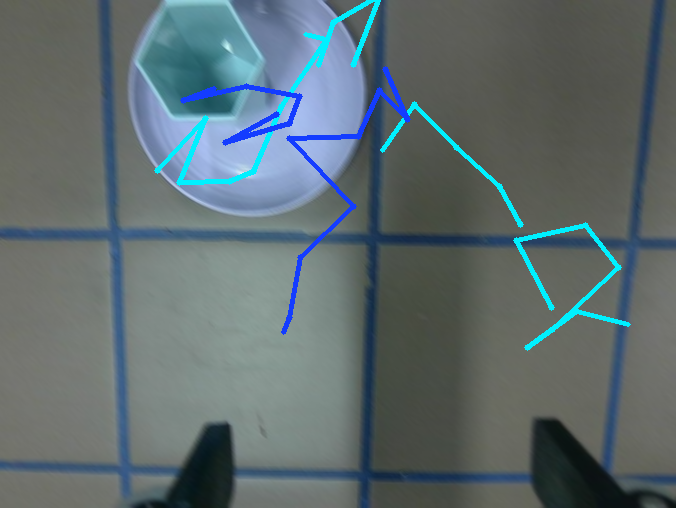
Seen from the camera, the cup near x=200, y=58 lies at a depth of 0.409 m.
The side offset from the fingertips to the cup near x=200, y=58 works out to 0.131 m to the left.
